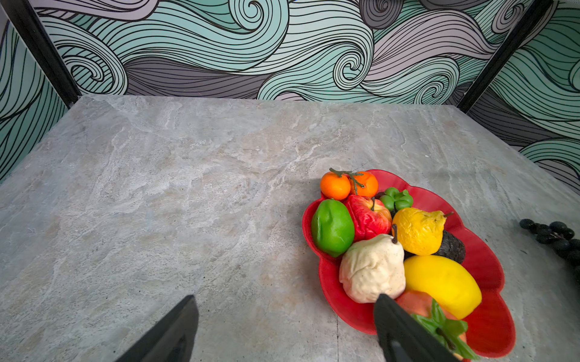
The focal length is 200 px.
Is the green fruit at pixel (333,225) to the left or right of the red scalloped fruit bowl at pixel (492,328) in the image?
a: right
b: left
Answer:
b
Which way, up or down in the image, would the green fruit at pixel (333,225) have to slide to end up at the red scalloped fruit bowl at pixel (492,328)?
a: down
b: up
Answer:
a
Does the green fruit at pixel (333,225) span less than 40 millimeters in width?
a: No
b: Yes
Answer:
a
